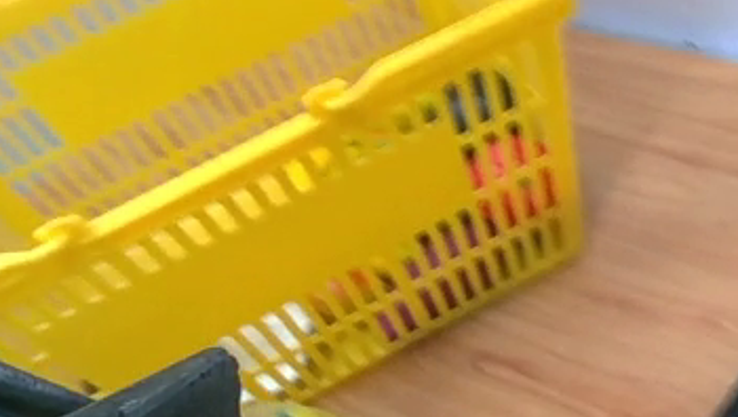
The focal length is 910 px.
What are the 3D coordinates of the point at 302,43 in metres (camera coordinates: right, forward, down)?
(-0.050, 0.781, -0.136)

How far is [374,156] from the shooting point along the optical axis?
51.8cm

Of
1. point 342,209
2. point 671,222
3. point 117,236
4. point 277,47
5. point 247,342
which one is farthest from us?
point 277,47

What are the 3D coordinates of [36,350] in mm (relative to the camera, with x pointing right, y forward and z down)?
(-177, 530, 79)

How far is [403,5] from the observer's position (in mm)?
788

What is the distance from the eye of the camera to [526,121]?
54.1 cm

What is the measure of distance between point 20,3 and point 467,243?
368 millimetres

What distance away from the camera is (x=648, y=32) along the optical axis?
0.81 metres

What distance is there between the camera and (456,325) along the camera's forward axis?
657mm

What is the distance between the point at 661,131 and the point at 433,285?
24.7 cm

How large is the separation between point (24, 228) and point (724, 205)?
1.822ft

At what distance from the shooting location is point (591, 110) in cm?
76.2

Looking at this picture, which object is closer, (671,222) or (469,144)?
(469,144)

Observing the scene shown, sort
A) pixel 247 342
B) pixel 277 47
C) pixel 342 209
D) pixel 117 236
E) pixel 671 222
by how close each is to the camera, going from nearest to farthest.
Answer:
pixel 117 236
pixel 342 209
pixel 247 342
pixel 671 222
pixel 277 47

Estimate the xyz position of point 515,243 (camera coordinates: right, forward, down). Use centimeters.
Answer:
(10.1, 61.5, 2.4)

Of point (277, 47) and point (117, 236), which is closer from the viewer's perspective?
point (117, 236)

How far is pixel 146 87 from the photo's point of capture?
768 mm

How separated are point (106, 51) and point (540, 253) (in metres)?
0.37

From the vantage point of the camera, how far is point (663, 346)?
1.893 feet

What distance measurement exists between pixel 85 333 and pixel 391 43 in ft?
1.26

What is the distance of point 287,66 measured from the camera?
0.79 metres

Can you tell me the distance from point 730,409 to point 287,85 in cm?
46.6
